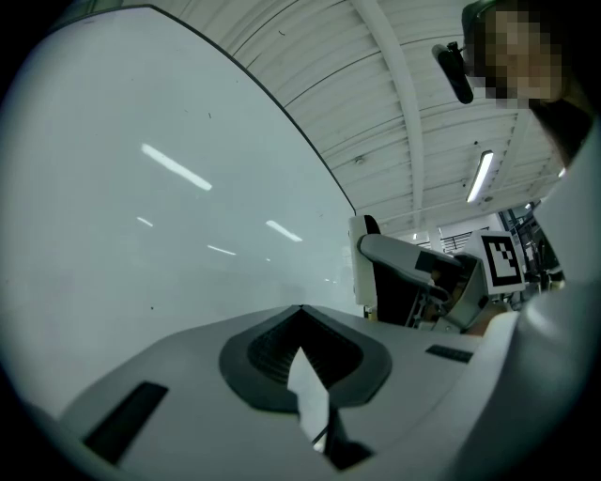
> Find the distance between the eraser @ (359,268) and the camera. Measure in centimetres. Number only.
13.7
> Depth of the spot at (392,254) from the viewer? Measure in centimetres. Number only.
11.8
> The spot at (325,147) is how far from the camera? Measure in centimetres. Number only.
135.4
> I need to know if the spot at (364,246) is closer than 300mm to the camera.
yes
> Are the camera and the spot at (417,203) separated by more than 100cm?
yes
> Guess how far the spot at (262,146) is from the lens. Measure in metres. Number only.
0.237
